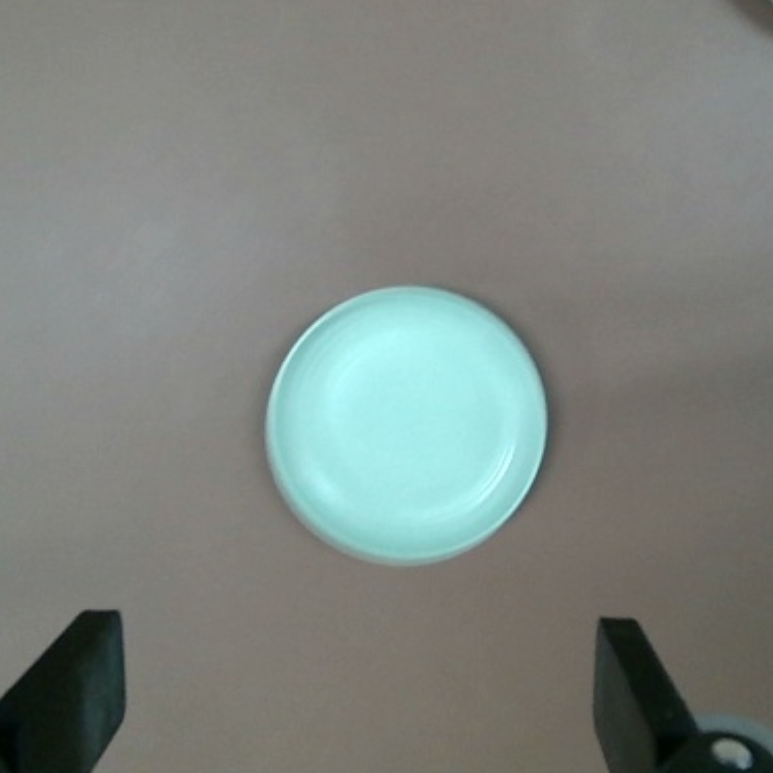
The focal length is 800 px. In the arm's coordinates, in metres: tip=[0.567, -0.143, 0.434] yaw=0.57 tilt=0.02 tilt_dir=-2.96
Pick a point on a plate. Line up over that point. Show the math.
Plate: pixel (408, 408)
Spot straight below the gripper: (407, 389)
Error right in the image: about 0.000 m
Error up in the image: about -0.014 m
Image right, in the arm's axes = (cos(yaw), sin(yaw)) = (cos(0.57), sin(0.57)) = (0.842, 0.540)
Image up, in the arm's axes = (-sin(yaw), cos(yaw)) = (-0.540, 0.842)
Move = error right * image right + error up * image up = 0.000 * (0.842, 0.540) + (-0.014) * (-0.540, 0.842) = (0.008, -0.012) m
New position = tip + move = (0.567, -0.143) + (0.008, -0.012) = (0.575, -0.155) m
Distance to move = sqrt(0.008^2 + (-0.012)^2) = 0.014 m
Lined up already (within 0.02 m)? 0.014 < 0.02, so yes
